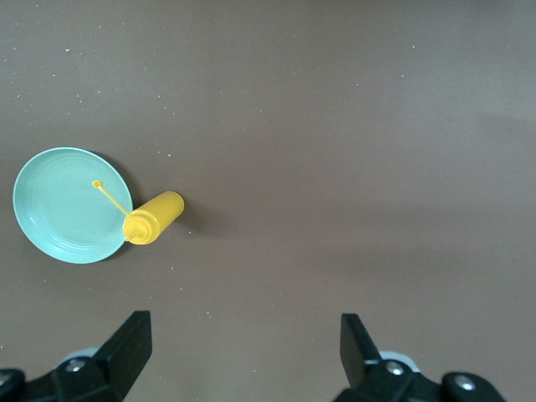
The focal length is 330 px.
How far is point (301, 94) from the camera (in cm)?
51.9
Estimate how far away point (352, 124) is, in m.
0.529
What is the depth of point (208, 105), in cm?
52.3
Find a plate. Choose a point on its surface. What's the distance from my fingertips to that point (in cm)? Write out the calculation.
Where the fingertips would meet: at (248, 320), depth ≈ 16.4 cm
Plate: at (65, 217), depth ≈ 55.6 cm
Forward = object depth - fingertip depth = 55.6 - 16.4 = 39.2 cm
Right of the fingertips ≈ -34.3 cm
Down from the fingertips ≈ -3.4 cm
Straight-line distance = √(forward² + right² + down²) = √(39.2² + (-34.3)² + (-3.4)²) = 52.2 cm
